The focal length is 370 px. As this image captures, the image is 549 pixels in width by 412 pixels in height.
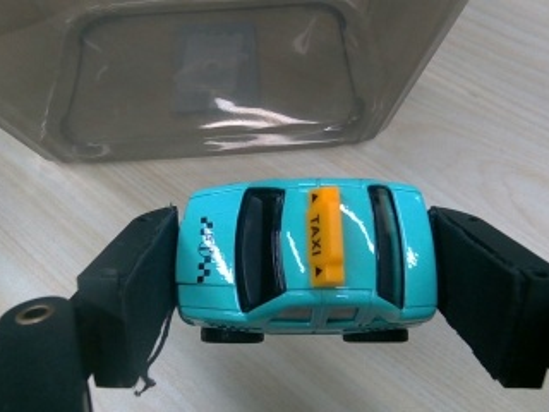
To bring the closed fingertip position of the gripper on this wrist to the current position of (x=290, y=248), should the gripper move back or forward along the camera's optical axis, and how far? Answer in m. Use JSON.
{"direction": "back", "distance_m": 0.032}

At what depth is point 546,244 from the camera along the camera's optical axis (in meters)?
0.182

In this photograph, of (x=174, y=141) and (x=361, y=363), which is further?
(x=174, y=141)

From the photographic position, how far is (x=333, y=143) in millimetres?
206

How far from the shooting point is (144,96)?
0.218 meters

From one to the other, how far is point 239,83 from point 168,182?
74 millimetres

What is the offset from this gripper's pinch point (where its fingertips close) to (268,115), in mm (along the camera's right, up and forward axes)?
(-11, 58, 100)

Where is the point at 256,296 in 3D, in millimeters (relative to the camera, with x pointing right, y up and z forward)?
(-4, -20, 81)

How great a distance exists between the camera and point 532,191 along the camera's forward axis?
0.636 ft

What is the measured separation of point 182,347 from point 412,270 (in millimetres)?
119

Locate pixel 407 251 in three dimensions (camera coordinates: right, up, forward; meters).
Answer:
(0.029, -0.010, 0.083)

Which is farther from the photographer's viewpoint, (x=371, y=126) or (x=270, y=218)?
(x=371, y=126)

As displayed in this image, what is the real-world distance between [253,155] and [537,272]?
15.5 centimetres

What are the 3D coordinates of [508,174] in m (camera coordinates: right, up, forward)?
(0.124, 0.017, 0.198)

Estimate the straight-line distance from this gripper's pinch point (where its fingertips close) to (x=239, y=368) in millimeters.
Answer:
83

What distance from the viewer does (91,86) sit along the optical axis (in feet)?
0.727

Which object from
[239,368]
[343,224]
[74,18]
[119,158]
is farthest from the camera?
[74,18]

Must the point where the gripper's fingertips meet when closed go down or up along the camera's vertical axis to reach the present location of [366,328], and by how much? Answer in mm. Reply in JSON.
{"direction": "down", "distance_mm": 22}

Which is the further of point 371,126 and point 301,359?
point 371,126

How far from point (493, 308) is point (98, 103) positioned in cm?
21.9

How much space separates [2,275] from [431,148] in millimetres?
228

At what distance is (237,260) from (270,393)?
100 mm

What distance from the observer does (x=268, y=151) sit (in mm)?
205

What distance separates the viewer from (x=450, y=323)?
0.278 feet

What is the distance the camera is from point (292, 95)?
21.8 cm

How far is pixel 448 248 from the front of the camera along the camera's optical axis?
0.278 ft

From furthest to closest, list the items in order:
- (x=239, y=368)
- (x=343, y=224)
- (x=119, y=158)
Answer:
(x=119, y=158), (x=239, y=368), (x=343, y=224)
